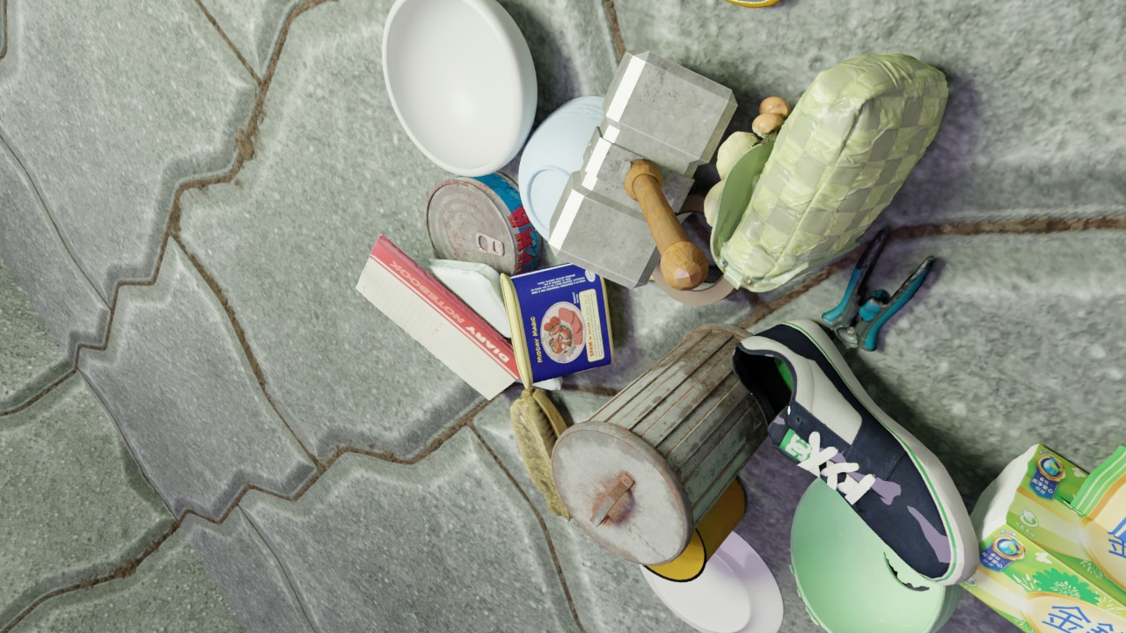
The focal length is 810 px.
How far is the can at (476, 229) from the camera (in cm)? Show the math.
Edges: (428, 236), (540, 236)
Physical size: about 11.8 cm
Size in the image = 540 - 428 = 112 px
Distance = focal length * physical size / size in the image = 810 * 11.8 / 112 = 85.3 cm
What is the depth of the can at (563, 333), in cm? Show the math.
Edges: (547, 268), (570, 374)
Physical size: about 10.8 cm
Size in the image = sqrt((570 - 547)^2 + (374 - 268)^2) = 108 px
Distance = focal length * physical size / size in the image = 810 * 10.8 / 108 = 81.0 cm
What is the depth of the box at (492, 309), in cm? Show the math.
Edges: (437, 259), (558, 390)
Physical size: about 20.1 cm
Size in the image = sqrt((558 - 437)^2 + (390 - 259)^2) = 178 px
Distance = focal length * physical size / size in the image = 810 * 20.1 / 178 = 91.5 cm
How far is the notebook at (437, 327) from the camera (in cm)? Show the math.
Edges: (366, 260), (514, 383)
Physical size: about 21.3 cm
Size in the image = sqrt((514 - 366)^2 + (383 - 260)^2) = 192 px
Distance = focal length * physical size / size in the image = 810 * 21.3 / 192 = 89.9 cm
